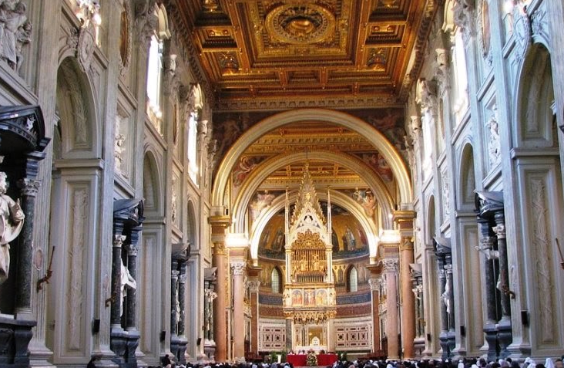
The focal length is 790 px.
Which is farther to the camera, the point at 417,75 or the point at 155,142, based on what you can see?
the point at 417,75

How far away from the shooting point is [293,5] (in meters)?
25.0

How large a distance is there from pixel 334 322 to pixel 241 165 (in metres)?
15.3

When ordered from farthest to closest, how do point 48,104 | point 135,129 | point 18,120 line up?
point 135,129 > point 48,104 > point 18,120

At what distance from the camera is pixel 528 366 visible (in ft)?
44.9

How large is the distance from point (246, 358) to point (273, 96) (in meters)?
16.0

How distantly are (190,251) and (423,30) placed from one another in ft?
35.9

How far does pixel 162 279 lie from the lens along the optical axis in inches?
875

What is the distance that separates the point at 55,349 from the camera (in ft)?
50.4

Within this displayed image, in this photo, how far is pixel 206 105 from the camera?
102ft

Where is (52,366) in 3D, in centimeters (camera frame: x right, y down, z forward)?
(-374, 297, 1295)

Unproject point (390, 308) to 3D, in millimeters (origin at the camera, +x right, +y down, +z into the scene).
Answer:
(4982, 5706, 36255)

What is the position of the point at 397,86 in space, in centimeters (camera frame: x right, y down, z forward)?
(470, -396, 3201)

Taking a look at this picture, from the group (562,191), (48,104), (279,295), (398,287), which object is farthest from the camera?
(279,295)

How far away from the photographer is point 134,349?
18.4 meters

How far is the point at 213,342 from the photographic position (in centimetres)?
3073

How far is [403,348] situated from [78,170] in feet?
66.8

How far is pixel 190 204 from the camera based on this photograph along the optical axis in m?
27.9

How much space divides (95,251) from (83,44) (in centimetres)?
414

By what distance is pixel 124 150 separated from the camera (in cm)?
1900

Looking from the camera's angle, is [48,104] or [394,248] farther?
[394,248]

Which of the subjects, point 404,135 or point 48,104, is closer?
point 48,104

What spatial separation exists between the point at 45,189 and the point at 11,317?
2426 mm
